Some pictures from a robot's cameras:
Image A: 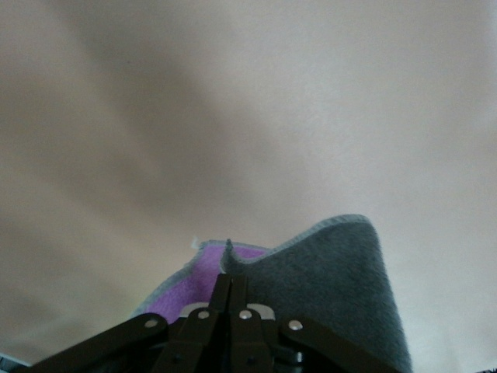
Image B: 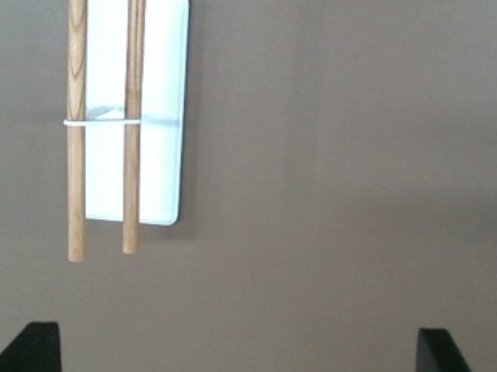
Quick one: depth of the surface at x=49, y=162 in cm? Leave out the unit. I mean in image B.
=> 64.6
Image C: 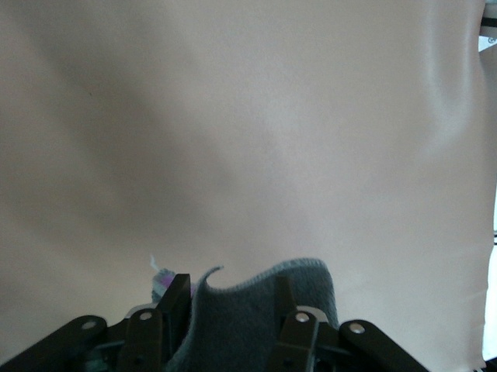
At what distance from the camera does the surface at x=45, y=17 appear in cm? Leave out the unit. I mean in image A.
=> 30.2
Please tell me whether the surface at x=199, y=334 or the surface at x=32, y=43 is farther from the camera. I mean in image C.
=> surface at x=32, y=43
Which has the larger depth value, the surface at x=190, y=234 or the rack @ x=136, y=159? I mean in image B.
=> surface at x=190, y=234
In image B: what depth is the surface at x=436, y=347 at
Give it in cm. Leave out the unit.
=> 14.0
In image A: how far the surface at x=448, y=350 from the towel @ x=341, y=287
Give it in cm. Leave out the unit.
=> 91.6
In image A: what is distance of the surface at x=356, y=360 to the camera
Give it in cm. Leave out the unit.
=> 9.2
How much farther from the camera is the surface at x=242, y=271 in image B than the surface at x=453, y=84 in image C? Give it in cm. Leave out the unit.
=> 25.2
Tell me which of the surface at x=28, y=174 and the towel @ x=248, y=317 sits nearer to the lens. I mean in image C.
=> towel @ x=248, y=317
